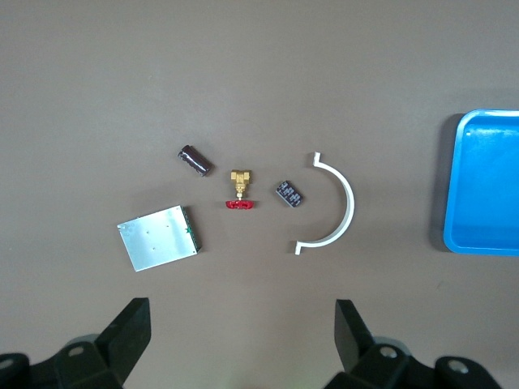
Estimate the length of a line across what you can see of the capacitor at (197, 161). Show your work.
Physical size ≈ 6.5 cm
Edges: (182, 149), (209, 171)
Size in the image = √((209 - 182)² + (171 - 149)²) = 35 px
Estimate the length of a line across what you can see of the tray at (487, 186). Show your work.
Physical size ≈ 26.0 cm
Edges: (480, 110), (480, 253)
Size in the image = 253 - 110 = 143 px
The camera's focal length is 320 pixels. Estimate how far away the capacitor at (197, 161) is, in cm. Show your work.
Distance from the camera = focal length · physical size / size in the image = 320 · 6.5 / 35 = 59.4 cm
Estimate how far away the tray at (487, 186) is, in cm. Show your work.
Distance from the camera = focal length · physical size / size in the image = 320 · 26.0 / 143 = 58.2 cm
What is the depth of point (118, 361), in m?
0.120
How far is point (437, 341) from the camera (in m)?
0.646
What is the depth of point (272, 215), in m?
0.620
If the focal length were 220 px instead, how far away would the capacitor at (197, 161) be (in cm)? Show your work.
Distance from the camera = focal length · physical size / size in the image = 220 · 6.5 / 35 = 40.9 cm
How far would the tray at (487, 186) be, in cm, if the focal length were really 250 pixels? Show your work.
Distance from the camera = focal length · physical size / size in the image = 250 · 26.0 / 143 = 45.5 cm
